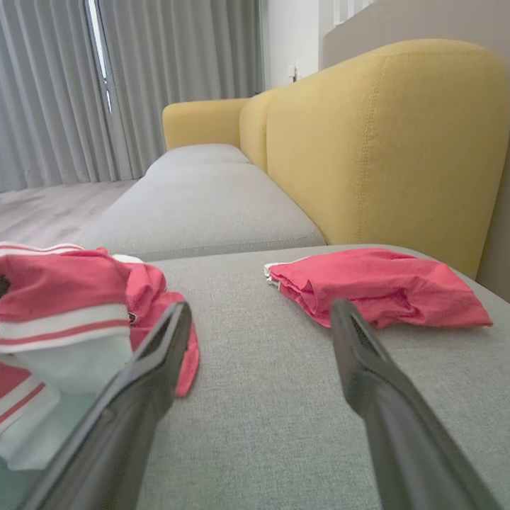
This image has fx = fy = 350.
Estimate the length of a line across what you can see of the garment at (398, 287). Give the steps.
Physical size ≈ 18.4 cm
Edge pixels: (280, 289), (468, 286)
Size in the image = sqrt((468 - 280)^2 + (289 - 286)^2) = 188 px
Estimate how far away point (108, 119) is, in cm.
339.6
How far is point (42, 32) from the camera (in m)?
3.032
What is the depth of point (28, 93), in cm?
321.5
